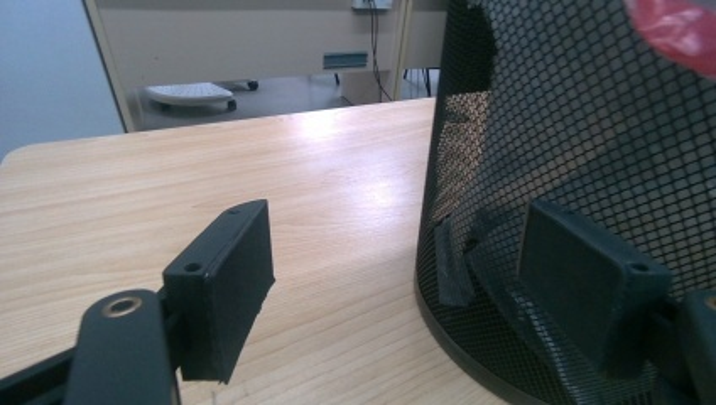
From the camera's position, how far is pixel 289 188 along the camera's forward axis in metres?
0.374

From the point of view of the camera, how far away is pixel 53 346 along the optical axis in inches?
8.59

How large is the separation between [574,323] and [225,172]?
1.202 feet

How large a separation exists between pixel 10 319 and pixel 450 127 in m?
0.293

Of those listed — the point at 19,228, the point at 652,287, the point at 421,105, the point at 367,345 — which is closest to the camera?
the point at 652,287

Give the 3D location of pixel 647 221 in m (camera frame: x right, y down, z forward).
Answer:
(0.103, 0.007, 0.130)

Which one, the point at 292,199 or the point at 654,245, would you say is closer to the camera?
the point at 654,245

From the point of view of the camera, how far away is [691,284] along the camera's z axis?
129mm

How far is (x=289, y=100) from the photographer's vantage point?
216.9 cm

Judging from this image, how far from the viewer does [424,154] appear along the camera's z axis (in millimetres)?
457

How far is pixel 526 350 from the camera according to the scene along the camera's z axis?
19.0 centimetres

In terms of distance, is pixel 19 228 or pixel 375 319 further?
pixel 19 228

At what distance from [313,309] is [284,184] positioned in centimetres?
16.0

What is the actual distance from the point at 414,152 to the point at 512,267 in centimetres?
29.5

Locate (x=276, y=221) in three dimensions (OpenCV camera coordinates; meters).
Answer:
(-0.075, 0.017, 0.330)

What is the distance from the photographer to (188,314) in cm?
7.1

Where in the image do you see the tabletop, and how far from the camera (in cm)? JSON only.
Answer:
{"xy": [254, 169], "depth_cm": 39.7}

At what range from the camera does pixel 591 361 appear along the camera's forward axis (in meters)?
0.075
